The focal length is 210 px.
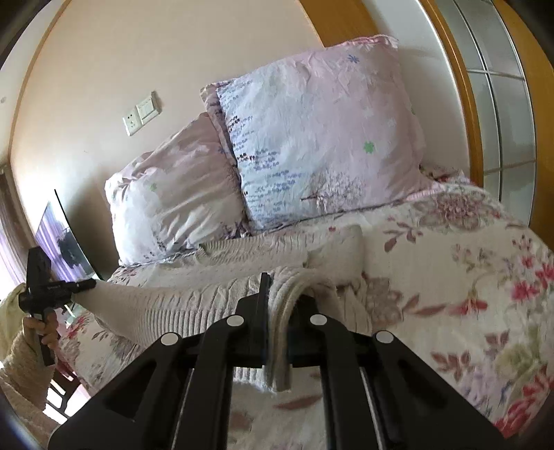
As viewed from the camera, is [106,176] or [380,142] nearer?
[380,142]

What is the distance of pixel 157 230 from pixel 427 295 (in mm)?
604

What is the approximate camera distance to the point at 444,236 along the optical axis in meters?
0.27

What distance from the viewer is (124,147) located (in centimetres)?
60.9

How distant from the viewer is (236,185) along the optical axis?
0.53 meters

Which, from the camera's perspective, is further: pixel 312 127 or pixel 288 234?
pixel 288 234

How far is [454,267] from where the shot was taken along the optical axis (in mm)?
208

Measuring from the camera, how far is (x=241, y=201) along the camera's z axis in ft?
1.73

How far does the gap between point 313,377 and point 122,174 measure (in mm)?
674

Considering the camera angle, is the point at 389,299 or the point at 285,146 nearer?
the point at 389,299

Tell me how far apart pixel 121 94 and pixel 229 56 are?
452mm

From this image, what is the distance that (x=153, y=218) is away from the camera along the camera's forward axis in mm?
507

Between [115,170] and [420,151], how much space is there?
3.347ft

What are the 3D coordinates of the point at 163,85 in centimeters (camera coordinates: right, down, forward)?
(-35.4, -43.7, 49.4)

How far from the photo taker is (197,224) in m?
0.50

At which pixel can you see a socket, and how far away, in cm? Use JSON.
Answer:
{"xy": [132, 121], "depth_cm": 55.9}

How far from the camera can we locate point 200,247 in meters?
0.52

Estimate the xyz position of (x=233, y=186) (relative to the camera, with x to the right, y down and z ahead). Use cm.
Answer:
(-10.6, -9.4, 51.9)
